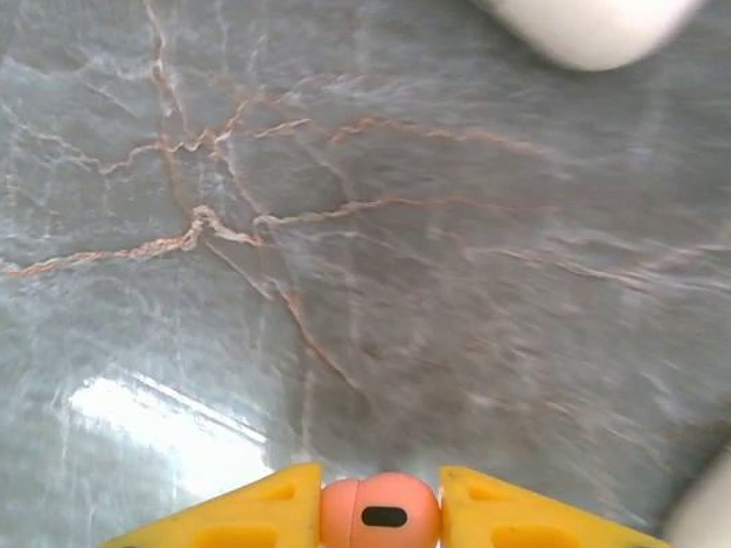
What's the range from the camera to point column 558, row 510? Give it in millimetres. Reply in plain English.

In this image, the depth of point column 558, row 510 is roughly 71 millimetres.

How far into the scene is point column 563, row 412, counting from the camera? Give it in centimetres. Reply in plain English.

Seen from the camera, point column 563, row 412 lies at a depth of 10.9 centimetres.

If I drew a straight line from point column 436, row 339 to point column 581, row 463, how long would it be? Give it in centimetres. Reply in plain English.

The real-world distance between point column 436, row 339 and point column 581, row 463 is approximately 4.1 centimetres.

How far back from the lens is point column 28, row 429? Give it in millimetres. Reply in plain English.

In camera coordinates, point column 28, row 429 has a depth of 113 millimetres.

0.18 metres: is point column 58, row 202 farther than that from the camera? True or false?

false

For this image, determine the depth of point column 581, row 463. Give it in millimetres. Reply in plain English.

Measured from the camera, point column 581, row 463 is 110 millimetres away.

